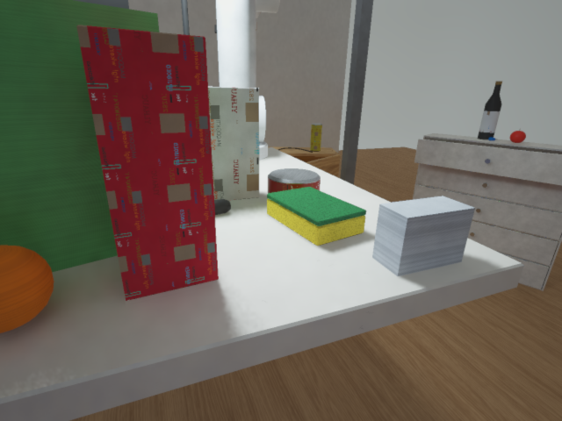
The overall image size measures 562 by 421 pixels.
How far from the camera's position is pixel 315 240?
346 millimetres

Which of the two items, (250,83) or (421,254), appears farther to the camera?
(250,83)

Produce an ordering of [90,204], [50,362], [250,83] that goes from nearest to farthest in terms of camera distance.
[50,362]
[90,204]
[250,83]

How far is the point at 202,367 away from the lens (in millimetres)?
213

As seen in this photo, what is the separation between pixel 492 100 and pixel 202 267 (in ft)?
6.43

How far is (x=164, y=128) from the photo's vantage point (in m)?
0.22

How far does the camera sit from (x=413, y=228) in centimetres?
28.1

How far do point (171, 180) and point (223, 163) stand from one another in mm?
231

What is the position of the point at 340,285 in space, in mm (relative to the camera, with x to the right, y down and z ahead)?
(52, 66, 279)

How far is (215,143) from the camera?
449mm

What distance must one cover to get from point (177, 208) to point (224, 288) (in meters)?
0.08

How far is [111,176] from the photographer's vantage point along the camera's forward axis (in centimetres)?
21.8

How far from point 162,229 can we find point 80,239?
0.351 ft

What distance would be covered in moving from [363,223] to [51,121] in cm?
31.8

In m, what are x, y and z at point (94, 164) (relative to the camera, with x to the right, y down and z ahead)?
(-0.166, -0.041, 0.284)

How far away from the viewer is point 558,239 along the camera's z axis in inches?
61.65

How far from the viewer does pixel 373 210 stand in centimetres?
45.8

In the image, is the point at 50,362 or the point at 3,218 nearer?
the point at 50,362

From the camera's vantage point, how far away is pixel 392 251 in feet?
0.98

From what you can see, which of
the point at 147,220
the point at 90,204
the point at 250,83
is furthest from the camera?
the point at 250,83

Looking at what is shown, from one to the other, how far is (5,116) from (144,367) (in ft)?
0.70

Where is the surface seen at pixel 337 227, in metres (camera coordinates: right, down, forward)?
(0.063, 0.019, 0.354)
